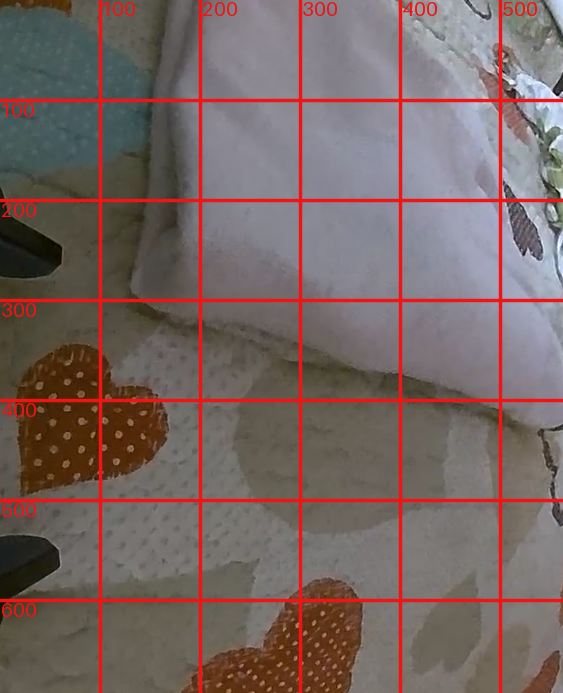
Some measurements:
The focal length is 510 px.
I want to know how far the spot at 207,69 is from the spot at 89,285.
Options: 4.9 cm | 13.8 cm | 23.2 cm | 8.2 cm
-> 8.2 cm
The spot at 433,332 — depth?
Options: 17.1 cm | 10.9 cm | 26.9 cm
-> 17.1 cm
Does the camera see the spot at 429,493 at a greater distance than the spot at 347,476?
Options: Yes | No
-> Yes
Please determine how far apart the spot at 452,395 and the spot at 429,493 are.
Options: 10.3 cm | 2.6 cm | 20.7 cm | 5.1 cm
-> 5.1 cm
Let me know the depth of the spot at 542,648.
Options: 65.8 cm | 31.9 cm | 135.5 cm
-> 31.9 cm
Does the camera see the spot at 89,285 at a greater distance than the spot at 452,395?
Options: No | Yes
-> No
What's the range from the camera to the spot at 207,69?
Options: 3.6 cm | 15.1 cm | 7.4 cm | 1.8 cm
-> 15.1 cm
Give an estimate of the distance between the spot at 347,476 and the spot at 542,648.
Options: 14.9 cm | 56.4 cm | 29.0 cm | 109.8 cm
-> 29.0 cm
